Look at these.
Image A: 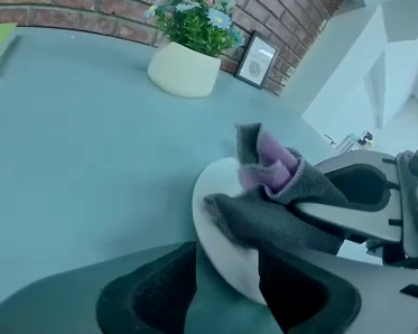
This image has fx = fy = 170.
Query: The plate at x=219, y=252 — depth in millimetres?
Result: The camera's distance to the plate at x=219, y=252 comes out to 110 millimeters.
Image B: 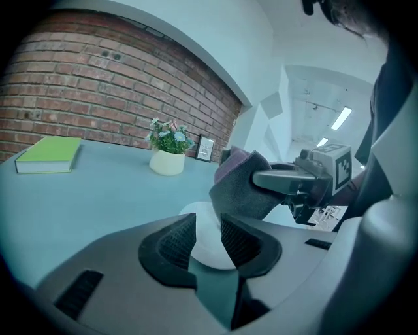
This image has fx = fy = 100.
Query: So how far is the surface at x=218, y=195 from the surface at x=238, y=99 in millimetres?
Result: Going straight from the surface at x=218, y=195 to the surface at x=238, y=99 covers 1072 millimeters.
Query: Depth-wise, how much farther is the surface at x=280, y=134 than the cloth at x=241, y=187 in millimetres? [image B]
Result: The surface at x=280, y=134 is more remote from the camera than the cloth at x=241, y=187 by 1723 millimeters.
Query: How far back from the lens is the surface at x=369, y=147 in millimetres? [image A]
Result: From where the picture was taken, the surface at x=369, y=147 is about 2439 millimeters away.
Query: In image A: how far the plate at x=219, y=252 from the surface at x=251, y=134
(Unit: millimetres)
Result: Between the plate at x=219, y=252 and the surface at x=251, y=134, the distance is 111 millimeters.
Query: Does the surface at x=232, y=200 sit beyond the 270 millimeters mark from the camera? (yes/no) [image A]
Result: no
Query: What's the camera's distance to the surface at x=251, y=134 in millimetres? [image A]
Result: In camera coordinates, the surface at x=251, y=134 has a depth of 162 millimeters.
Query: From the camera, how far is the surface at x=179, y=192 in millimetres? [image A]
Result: The camera sees the surface at x=179, y=192 at a depth of 146 millimeters.
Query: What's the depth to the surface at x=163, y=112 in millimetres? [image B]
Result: Looking through the camera, the surface at x=163, y=112 is about 527 millimeters away.
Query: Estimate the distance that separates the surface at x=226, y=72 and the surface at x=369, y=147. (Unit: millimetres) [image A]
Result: A string stretched from the surface at x=226, y=72 to the surface at x=369, y=147 would measure 3511 millimeters.
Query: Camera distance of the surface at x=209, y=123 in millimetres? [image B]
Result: The depth of the surface at x=209, y=123 is 781 millimeters.
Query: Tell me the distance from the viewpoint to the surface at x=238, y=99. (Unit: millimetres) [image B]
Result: The distance between the lens and the surface at x=238, y=99 is 891 millimeters.
